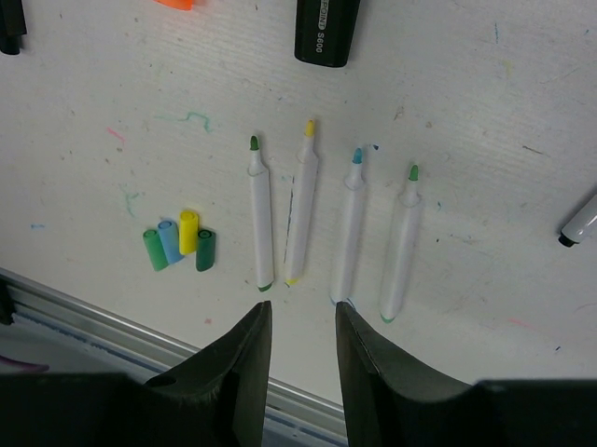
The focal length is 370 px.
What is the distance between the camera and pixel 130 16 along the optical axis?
178 mm

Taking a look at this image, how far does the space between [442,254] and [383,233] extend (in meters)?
0.04

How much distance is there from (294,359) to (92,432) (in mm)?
296

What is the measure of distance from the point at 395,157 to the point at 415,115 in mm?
24

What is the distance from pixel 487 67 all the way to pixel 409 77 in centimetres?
3.2

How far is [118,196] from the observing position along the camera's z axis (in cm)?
25.3

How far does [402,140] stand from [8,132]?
25.7 cm

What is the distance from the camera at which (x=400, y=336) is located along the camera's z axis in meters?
0.26

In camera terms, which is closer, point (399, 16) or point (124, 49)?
point (399, 16)

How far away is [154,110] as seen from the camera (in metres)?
0.20

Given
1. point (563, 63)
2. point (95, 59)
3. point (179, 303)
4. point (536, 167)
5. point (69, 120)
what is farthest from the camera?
point (179, 303)

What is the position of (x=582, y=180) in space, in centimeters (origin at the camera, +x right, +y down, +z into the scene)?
(12.9, -2.3, 16.8)

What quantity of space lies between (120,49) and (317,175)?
12.2 cm

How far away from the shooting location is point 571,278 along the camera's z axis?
0.20 m

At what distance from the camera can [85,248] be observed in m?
0.30

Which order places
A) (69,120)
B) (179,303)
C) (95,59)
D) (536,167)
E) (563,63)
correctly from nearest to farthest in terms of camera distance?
(563,63) → (536,167) → (95,59) → (69,120) → (179,303)

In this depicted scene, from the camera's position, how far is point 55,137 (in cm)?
23.6

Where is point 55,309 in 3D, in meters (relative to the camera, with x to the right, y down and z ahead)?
(-0.254, 0.081, 0.368)

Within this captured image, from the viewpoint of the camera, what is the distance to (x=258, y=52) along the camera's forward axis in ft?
0.56

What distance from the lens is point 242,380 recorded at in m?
0.08

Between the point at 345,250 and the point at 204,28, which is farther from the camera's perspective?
the point at 345,250

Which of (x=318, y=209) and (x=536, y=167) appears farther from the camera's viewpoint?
(x=318, y=209)

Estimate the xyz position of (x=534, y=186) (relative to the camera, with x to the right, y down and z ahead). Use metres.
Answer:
(0.110, -0.021, 0.176)
